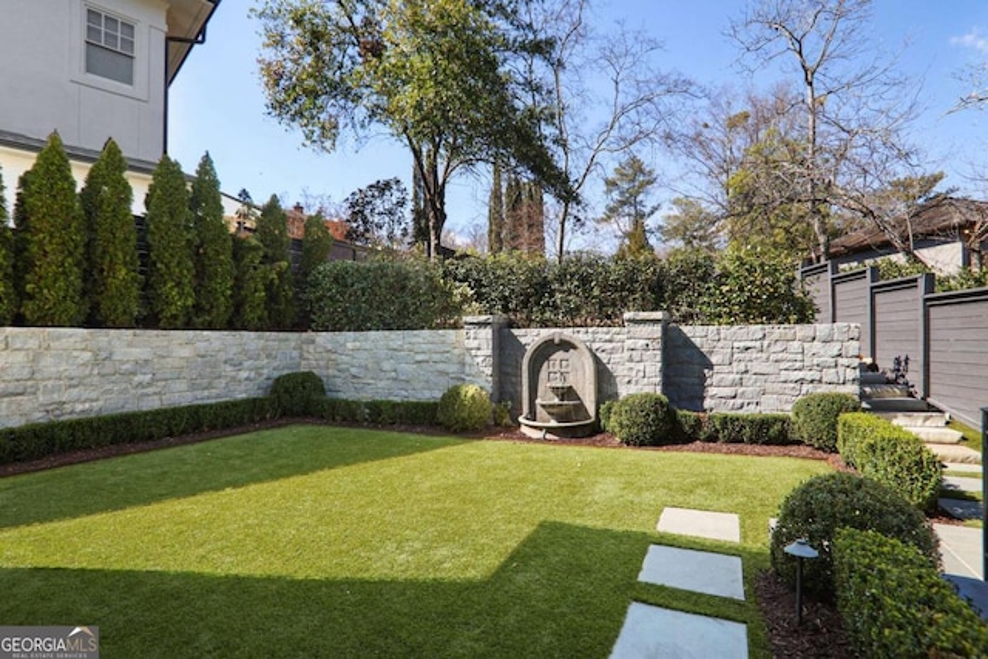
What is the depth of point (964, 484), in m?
4.81
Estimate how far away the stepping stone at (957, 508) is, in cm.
423.4
